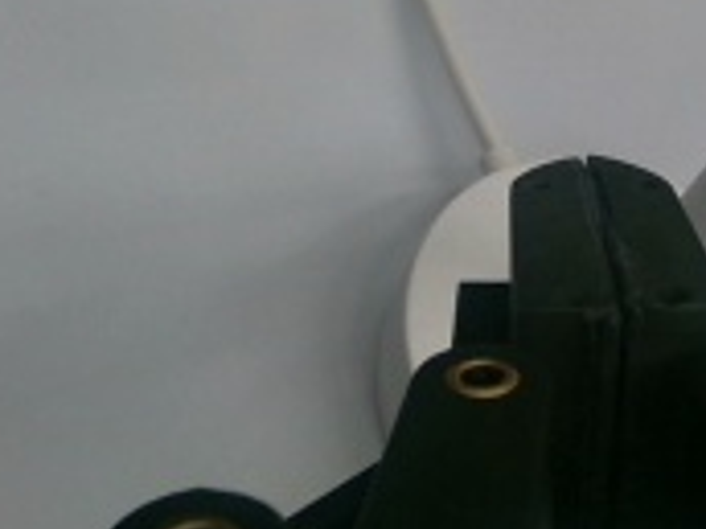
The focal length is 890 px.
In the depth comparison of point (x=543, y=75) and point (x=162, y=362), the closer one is point (x=162, y=362).
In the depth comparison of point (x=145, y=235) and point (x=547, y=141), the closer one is point (x=145, y=235).
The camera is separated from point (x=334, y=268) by 22.3 cm.
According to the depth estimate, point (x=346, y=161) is 23.9 cm from the camera.
